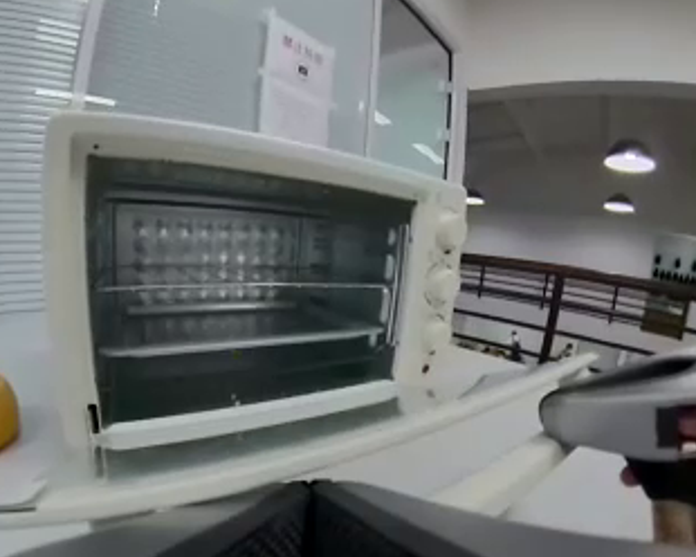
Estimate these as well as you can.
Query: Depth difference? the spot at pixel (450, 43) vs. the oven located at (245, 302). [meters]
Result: 1.45 m.
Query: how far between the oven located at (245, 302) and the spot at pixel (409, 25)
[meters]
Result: 1.93 m.
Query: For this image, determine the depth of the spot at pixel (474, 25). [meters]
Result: 2.12 m.
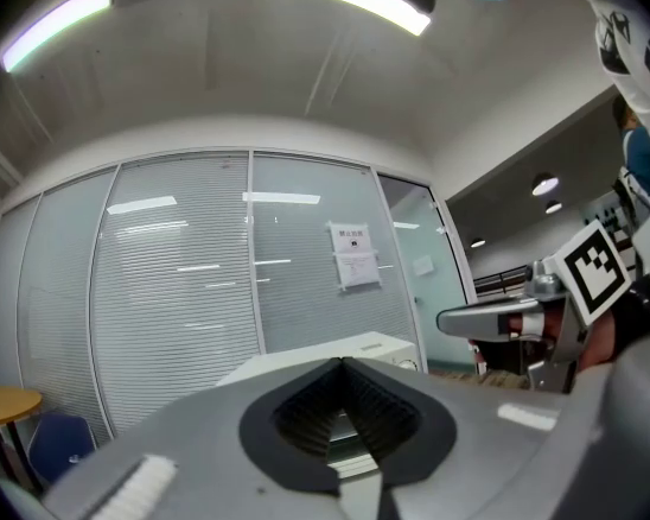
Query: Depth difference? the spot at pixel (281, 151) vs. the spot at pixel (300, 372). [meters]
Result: 1.20 m.
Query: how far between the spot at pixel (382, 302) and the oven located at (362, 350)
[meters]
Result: 0.87 m.
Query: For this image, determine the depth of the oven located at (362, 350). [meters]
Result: 0.36 m.
